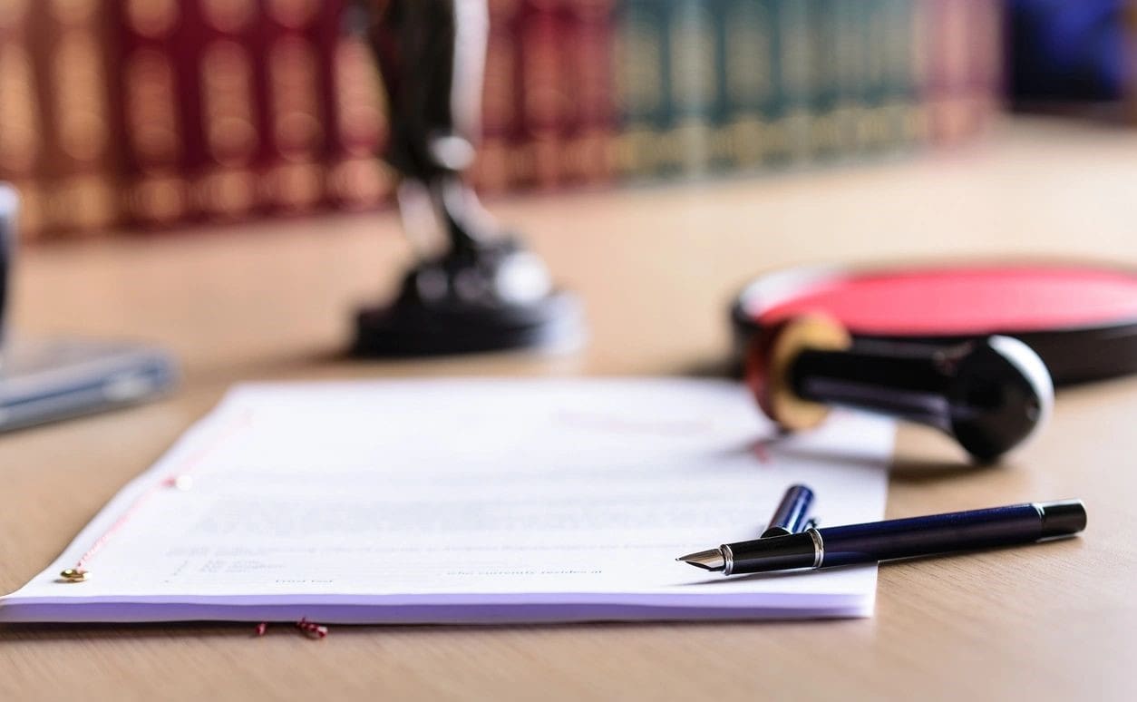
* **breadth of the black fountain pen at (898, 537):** 0.01m
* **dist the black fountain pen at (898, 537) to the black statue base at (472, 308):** 0.37m
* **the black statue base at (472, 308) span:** 0.09m
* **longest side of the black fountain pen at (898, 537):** 0.11m
